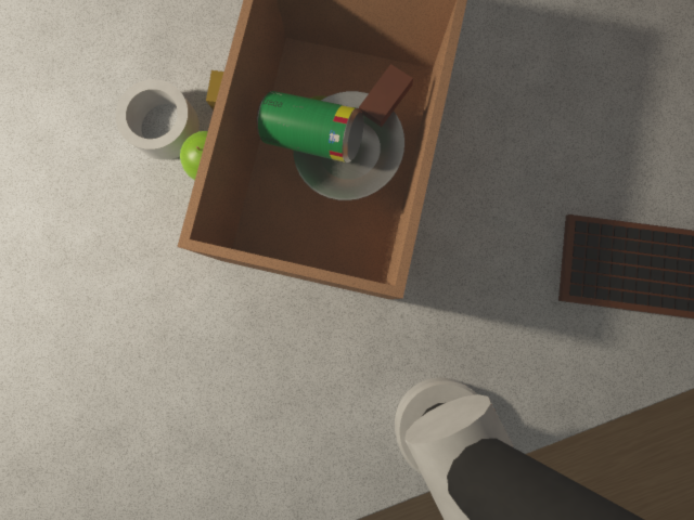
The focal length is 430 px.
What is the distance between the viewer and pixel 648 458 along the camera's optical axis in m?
1.197

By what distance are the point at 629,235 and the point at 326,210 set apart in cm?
44.8

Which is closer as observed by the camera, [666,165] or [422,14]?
[422,14]

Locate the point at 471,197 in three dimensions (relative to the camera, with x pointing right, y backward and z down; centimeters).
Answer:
(19.0, -66.3, -9.5)

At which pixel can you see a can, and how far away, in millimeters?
[310, 126], 514 millimeters

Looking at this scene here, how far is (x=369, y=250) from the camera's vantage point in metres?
0.654

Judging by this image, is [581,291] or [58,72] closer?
[581,291]

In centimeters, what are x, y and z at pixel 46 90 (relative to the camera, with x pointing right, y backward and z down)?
(-47.8, -68.9, -26.9)

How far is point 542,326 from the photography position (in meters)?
0.643

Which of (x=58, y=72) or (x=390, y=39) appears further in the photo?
(x=58, y=72)

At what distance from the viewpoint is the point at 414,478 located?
2.047 feet

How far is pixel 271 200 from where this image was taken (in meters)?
0.664

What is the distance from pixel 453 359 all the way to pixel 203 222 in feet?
1.310

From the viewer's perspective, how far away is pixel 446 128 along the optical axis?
26.56 inches

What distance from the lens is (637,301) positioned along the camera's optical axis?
62.8 centimetres

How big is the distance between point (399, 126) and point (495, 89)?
0.220 meters

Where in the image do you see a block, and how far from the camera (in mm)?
[386, 95], 555 mm

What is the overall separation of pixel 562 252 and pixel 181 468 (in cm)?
64.5

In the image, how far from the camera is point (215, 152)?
1.666 ft
